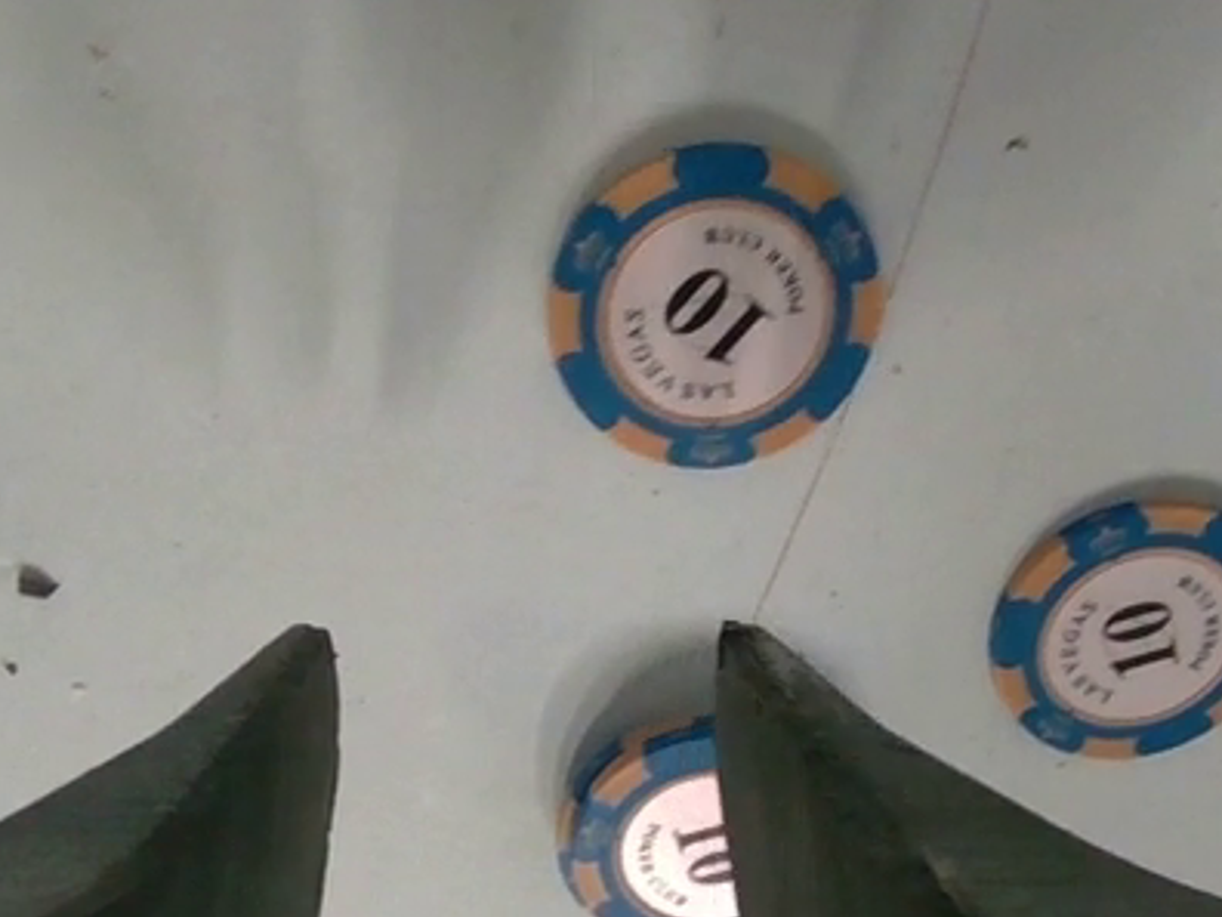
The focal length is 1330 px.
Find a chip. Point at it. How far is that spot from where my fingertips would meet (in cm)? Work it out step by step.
Where the fingertips would meet: at (524, 656), depth ≈ 14.9 cm
Chip: at (714, 304), depth ≈ 16.1 cm
Forward = object depth - fingertip depth = 16.1 - 14.9 = 1.2 cm
Right of the fingertips ≈ 2.3 cm
Down from the fingertips ≈ -4.1 cm
Total distance = sqrt(forward^2 + right^2 + down^2) = sqrt(1.2^2 + 2.3^2 + (-4.1)^2) = 4.9 cm
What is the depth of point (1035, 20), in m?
0.147
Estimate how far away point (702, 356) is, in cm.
16.3
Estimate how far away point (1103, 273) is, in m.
0.160
